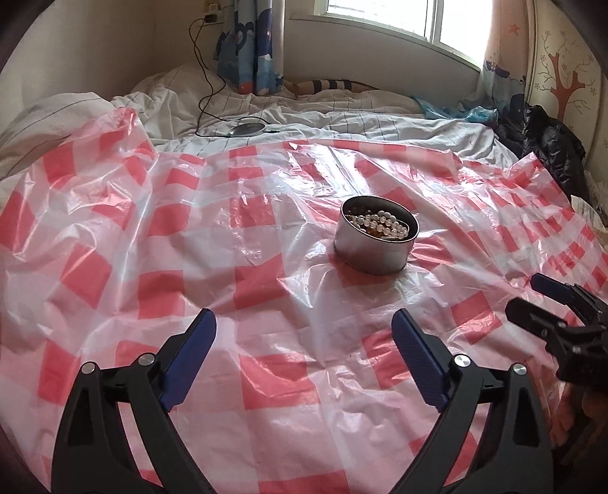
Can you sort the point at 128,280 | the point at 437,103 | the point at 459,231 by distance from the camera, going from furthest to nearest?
1. the point at 437,103
2. the point at 459,231
3. the point at 128,280

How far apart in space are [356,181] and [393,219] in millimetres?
145

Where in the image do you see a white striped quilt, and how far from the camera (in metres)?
(341, 117), 0.671 metres

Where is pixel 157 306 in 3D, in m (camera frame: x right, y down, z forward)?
(-0.149, 0.061, 0.202)

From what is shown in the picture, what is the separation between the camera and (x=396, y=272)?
25.3cm

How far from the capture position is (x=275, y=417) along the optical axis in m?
0.129

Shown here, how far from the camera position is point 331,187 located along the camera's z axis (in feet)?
1.225

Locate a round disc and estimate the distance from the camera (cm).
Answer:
(246, 129), 57.1 cm

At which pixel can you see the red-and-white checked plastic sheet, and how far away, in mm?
(151, 266), 225 mm

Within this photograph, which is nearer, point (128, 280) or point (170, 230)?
point (128, 280)

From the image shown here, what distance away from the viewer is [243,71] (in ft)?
2.146

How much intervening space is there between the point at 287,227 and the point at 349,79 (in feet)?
3.258

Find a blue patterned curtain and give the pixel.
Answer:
[250, 45]

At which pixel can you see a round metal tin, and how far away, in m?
(374, 250), 0.232 m

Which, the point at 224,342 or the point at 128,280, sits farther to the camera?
the point at 128,280

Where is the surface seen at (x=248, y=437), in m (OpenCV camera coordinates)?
(-0.036, 0.129, 0.116)

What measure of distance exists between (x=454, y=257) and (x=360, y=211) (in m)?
0.146

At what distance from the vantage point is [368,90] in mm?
869

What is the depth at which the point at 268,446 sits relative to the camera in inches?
4.39

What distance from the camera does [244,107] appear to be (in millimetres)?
670

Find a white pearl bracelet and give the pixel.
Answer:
[380,222]

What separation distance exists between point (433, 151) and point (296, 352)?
21.07 inches

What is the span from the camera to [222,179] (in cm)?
35.2
